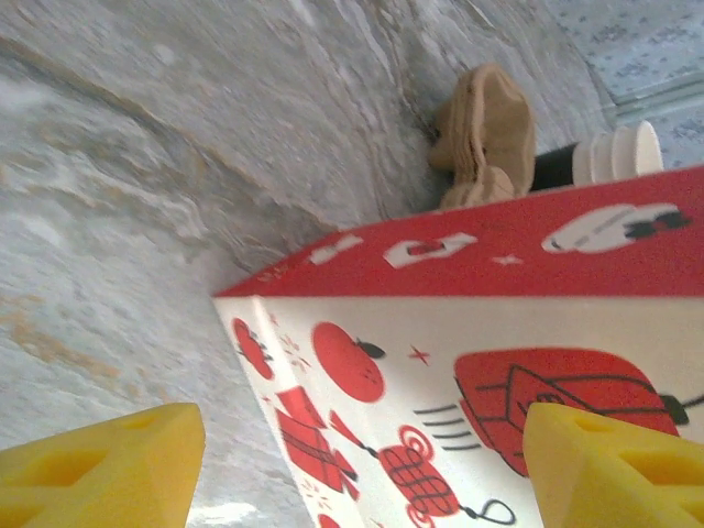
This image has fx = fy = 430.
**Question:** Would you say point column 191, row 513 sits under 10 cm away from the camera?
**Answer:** no

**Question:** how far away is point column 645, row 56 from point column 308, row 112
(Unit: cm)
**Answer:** Estimated: 70.2 cm.

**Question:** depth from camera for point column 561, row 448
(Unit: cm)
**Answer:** It's about 7.7 cm away.

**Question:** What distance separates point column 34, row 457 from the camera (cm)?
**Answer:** Estimated at 6.7 cm.

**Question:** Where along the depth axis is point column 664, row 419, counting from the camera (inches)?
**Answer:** 4.1 in from the camera.

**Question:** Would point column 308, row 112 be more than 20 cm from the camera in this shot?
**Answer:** yes

